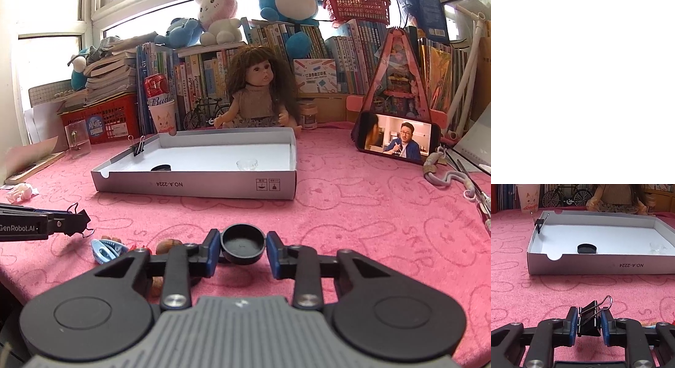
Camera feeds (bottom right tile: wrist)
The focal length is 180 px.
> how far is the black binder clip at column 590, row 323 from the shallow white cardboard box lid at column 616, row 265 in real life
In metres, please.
about 0.135 m
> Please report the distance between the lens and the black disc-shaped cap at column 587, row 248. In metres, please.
about 0.330 m
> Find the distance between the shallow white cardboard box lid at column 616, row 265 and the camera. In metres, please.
about 0.264 m
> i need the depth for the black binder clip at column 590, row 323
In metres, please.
about 0.147 m
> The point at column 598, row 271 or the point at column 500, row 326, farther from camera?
the point at column 598, row 271
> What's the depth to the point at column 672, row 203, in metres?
about 0.621 m
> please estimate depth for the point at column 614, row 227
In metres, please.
about 0.451 m
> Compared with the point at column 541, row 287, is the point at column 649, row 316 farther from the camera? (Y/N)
N
